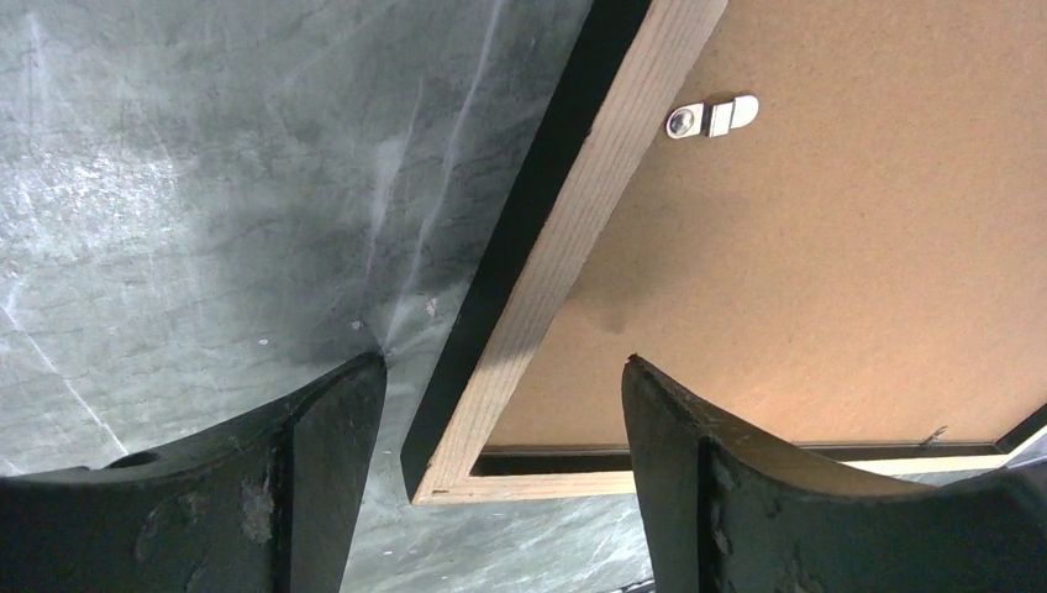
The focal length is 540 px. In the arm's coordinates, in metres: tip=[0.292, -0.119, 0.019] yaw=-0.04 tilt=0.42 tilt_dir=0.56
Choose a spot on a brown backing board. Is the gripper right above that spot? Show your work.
Brown backing board: pixel (816, 268)
Going straight down, the gripper lands at: (500, 362)
Gap right in the picture ≈ 0.110 m
Gap up in the picture ≈ 0.007 m
Picture right, in the arm's axes = (cos(yaw), sin(yaw)) = (cos(-0.04), sin(-0.04)) = (0.999, -0.040)
Picture up, in the arm's axes = (-sin(yaw), cos(yaw)) = (0.040, 0.999)
Move = gap right · picture right + gap up · picture up = 0.110 · (0.999, -0.040) + 0.007 · (0.040, 0.999) = (0.110, 0.003) m
Target = tip + move = (0.292, -0.119) + (0.110, 0.003) = (0.402, -0.116) m
Distance to move = √(0.110² + 0.003²) = 0.110 m
Lined up (within 0.02 m)? 0.110 ≥ 0.02, so no
